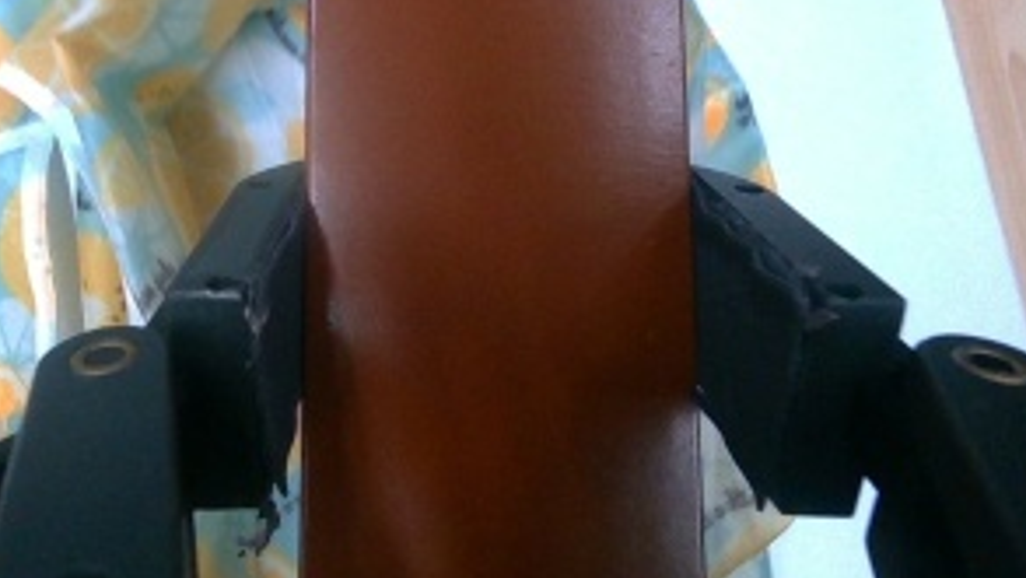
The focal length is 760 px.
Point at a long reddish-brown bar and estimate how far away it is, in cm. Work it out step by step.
Position in the image: (498, 411)
Edges: (313, 189), (688, 189)
Size in the image = 688 - 313 = 375 px
Real size ~ 4.0 cm
Distance = focal length * real size / size in the image = 760 * 4.0 / 375 = 8.1 cm
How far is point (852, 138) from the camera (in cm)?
30.8
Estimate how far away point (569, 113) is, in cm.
8.1
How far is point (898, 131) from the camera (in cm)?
31.3
